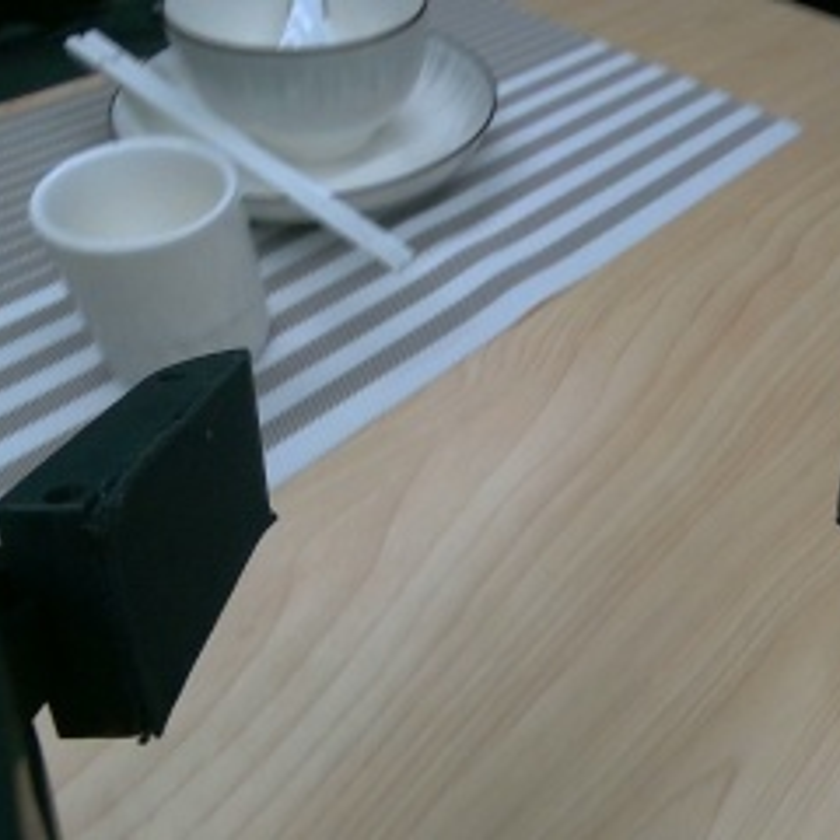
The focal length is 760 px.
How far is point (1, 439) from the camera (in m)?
0.262
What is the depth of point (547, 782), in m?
0.197
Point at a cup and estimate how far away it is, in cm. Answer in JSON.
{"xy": [138, 218], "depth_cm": 27.6}
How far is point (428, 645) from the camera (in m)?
0.219
